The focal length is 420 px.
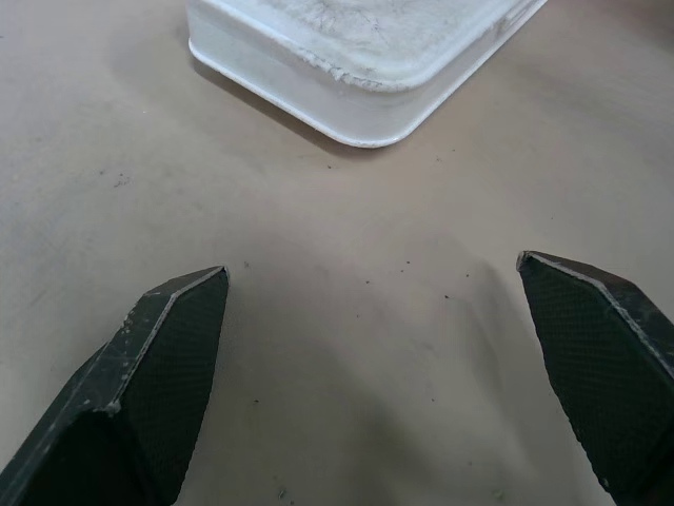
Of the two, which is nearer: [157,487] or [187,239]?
[157,487]

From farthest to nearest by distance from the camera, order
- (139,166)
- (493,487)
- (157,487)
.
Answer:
(139,166), (493,487), (157,487)

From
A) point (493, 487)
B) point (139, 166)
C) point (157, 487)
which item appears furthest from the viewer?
point (139, 166)

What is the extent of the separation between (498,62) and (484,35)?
0.043 metres

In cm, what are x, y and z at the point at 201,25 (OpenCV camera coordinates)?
(-4.1, -6.9, 12.4)

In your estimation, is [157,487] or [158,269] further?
[158,269]

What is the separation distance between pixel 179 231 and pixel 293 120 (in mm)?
54

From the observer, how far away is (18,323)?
9.5cm

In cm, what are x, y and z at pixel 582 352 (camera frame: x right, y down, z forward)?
(4.5, 1.8, 7.5)

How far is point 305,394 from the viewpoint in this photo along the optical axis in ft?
0.307

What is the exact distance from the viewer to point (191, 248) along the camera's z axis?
110 mm

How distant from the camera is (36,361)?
0.299ft

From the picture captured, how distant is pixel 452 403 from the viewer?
3.79 inches

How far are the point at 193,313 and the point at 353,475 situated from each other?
0.154 ft

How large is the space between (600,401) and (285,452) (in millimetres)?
60

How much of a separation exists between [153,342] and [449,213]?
0.299ft

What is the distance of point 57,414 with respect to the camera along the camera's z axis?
5.6 centimetres

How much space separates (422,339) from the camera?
4.08 inches

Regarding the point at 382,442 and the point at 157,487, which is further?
the point at 382,442

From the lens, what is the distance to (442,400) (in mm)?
96

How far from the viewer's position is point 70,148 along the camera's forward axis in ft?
0.403

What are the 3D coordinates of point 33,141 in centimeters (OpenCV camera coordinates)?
(-9.1, -3.4, 12.2)

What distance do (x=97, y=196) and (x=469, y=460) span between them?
117 mm
